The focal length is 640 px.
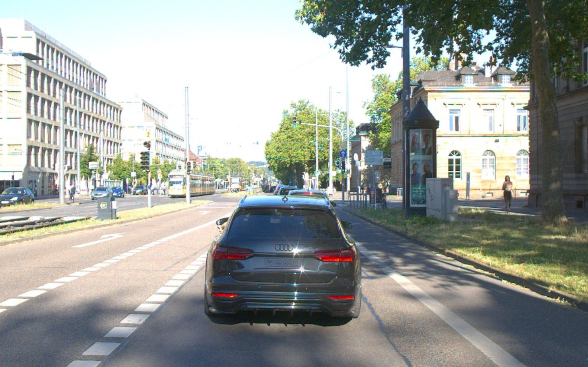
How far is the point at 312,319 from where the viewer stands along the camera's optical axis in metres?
7.10

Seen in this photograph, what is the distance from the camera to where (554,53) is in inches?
878

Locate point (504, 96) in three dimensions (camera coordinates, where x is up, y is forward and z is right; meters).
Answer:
(8.19, 63.43, 20.74)

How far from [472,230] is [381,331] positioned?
13501 mm

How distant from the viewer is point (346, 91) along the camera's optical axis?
209 ft

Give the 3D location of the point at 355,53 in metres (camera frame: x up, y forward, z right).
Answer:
(4.19, 21.79, 2.07)

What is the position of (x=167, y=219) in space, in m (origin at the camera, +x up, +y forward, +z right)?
(-1.54, 29.05, -5.76)

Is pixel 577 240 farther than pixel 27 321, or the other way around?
pixel 577 240

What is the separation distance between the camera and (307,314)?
740 centimetres

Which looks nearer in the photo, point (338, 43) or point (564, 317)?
point (564, 317)

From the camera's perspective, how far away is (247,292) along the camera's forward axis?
22.5 feet

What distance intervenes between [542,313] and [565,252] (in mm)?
5756

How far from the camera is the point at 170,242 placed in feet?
57.3

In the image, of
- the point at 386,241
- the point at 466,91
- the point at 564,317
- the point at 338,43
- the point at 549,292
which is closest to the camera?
the point at 564,317

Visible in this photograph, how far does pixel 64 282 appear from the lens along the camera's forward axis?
33.2ft

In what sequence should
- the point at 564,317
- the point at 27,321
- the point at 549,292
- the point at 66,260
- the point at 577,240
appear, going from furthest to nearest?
the point at 577,240, the point at 66,260, the point at 549,292, the point at 564,317, the point at 27,321

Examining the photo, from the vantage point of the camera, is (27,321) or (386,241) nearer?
(27,321)

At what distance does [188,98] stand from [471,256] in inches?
1518

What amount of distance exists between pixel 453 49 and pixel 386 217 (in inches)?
301

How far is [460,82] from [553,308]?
57819mm

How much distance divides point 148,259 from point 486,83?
5558 cm

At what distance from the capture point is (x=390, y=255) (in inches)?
599

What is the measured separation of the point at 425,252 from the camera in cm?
1615
